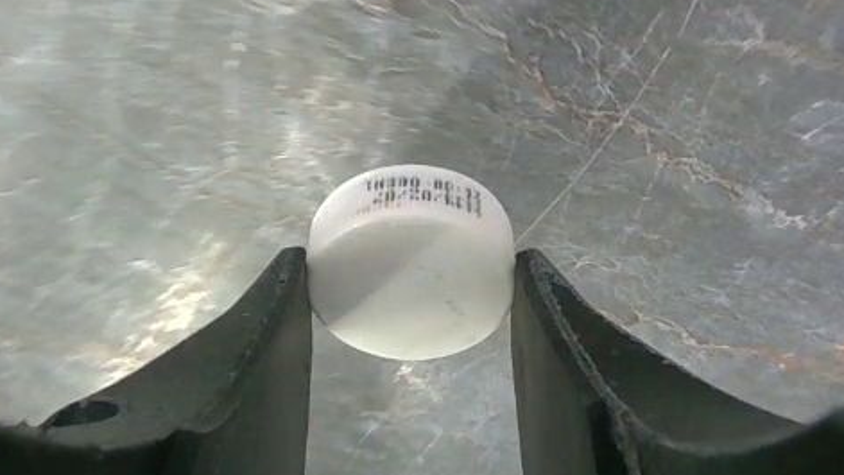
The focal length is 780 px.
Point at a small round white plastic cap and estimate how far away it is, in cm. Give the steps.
Position in the image: (409, 242)
Opposite edges: (307, 262), (513, 262)
Span in pixels = 513 - 307 = 206 px
Actual span ≈ 3.6 cm
Depth = focal length · actual span / span in pixels = 780 · 3.6 / 206 = 13.6 cm
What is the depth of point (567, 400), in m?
0.083
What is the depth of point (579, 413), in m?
0.077
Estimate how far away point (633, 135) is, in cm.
18.6
